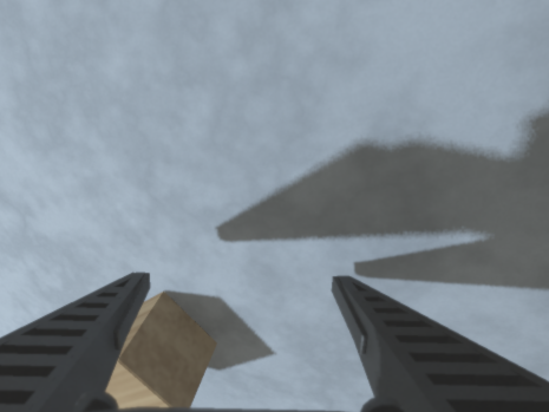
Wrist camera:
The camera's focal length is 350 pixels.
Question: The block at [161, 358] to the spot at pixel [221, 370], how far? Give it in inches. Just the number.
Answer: 1.7

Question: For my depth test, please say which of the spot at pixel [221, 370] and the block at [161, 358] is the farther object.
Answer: spot at pixel [221, 370]

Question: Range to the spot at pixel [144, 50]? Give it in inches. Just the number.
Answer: 3.6

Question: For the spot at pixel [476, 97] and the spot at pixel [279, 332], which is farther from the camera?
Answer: spot at pixel [279, 332]

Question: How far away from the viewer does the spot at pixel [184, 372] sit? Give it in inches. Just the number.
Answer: 5.3

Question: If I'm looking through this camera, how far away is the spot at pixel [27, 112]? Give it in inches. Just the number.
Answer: 4.4

